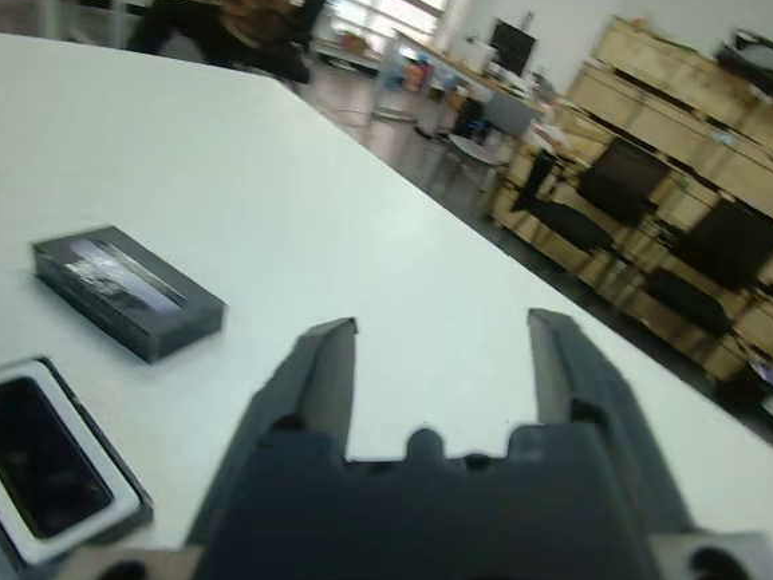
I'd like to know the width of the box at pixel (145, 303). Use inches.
2.4

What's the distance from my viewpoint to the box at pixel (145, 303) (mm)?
244

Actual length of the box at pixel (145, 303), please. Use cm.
11.1

